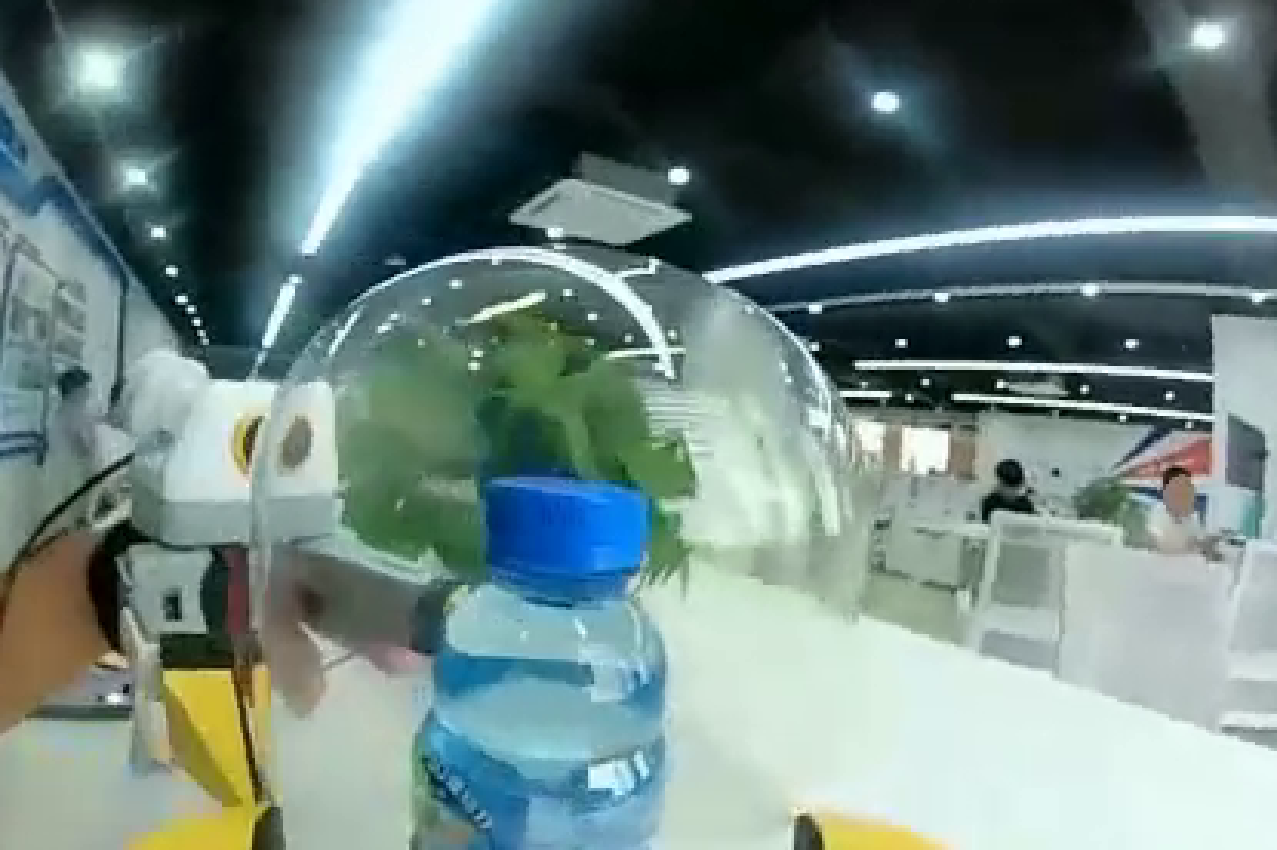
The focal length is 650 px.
<question>Is the breadth of the solid blue cap smaller than 50 millimetres?</question>
<answer>yep</answer>
<question>From end to end, how long is the solid blue cap? Use mm. A rough figure will do. Use a full sentence.</question>
<answer>The longest side of the solid blue cap is approximately 38 millimetres.</answer>
<question>How far away does the solid blue cap sit from the point where this was shot? Use mm. A rough figure will do. Use a full sentence.</question>
<answer>From the lens, the solid blue cap is about 146 millimetres away.</answer>
